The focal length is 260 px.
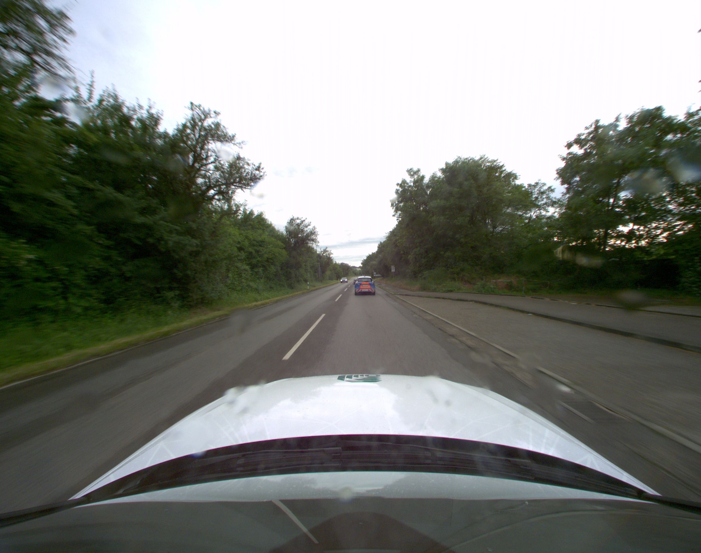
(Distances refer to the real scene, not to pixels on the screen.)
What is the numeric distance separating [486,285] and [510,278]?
5.88 ft

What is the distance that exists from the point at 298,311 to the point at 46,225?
9.00 m

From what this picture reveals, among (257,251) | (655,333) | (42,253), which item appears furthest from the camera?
(257,251)

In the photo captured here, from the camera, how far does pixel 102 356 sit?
582 centimetres

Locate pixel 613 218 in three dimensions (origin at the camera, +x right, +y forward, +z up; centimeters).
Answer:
(1593, 1620, 343)

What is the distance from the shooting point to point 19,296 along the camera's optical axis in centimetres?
785

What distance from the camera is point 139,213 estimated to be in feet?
41.1

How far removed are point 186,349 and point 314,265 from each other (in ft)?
174

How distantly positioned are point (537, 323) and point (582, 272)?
15262 millimetres

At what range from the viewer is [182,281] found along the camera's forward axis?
43.9 feet

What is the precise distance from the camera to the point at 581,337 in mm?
5818

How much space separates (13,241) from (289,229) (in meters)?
26.6

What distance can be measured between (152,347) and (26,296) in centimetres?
544

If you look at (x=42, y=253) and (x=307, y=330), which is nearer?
(x=307, y=330)

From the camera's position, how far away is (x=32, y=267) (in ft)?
25.7

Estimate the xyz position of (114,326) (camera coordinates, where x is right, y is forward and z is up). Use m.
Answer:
(-8.26, 8.99, -1.73)

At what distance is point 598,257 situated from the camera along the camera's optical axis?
1699 cm

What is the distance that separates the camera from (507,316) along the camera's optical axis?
8.72 metres

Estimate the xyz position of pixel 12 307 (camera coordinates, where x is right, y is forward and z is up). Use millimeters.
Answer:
(-9813, 7503, -922)

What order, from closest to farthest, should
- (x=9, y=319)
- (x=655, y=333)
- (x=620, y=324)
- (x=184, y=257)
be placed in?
1. (x=655, y=333)
2. (x=620, y=324)
3. (x=9, y=319)
4. (x=184, y=257)

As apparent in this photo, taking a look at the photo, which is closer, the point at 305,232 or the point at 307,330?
the point at 307,330

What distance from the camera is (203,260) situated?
14.6 m

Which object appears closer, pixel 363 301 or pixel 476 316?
pixel 476 316
